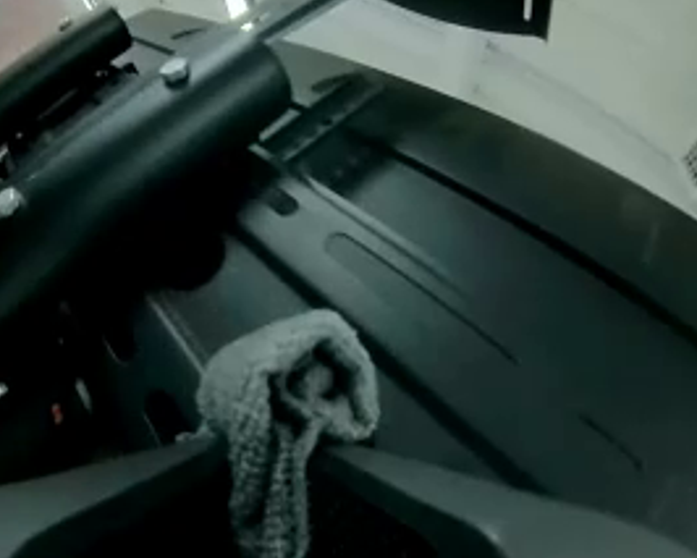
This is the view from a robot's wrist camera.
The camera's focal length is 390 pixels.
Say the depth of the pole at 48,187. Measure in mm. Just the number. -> 124
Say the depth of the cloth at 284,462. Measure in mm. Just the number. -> 91
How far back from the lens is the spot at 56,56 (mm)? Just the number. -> 232
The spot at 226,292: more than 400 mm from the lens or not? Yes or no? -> no
